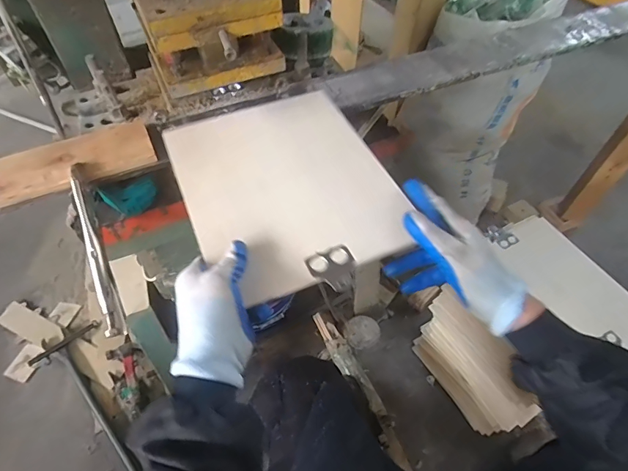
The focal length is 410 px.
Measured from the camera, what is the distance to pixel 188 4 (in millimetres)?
475

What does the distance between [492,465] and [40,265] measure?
161.7 centimetres

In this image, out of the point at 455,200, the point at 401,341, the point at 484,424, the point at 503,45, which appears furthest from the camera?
the point at 455,200

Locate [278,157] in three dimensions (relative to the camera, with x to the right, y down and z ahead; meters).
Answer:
(-0.049, -0.108, 0.563)

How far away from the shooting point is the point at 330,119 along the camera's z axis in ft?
1.957

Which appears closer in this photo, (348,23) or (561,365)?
(561,365)

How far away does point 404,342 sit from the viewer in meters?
1.365

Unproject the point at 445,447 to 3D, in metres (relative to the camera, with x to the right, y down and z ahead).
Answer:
(0.379, 0.613, 1.198)

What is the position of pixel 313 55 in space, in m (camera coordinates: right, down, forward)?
(-0.001, -0.333, 0.752)

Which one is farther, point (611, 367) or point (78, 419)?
point (78, 419)

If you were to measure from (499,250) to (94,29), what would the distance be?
0.945 meters

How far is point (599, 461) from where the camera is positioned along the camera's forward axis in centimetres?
36.0

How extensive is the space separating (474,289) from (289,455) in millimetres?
341

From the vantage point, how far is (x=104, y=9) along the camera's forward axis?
0.698m

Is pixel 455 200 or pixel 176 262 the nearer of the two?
pixel 176 262

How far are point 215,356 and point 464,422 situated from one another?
3.622 ft

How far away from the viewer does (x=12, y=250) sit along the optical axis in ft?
4.938

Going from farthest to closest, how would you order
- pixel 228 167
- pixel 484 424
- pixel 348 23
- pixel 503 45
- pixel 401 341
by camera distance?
pixel 348 23 > pixel 401 341 > pixel 484 424 > pixel 503 45 > pixel 228 167

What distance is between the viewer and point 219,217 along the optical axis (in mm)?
489

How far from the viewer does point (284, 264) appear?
1.439ft

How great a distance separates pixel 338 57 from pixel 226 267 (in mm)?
1608

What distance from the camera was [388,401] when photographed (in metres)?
1.258

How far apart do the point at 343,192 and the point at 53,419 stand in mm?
1249
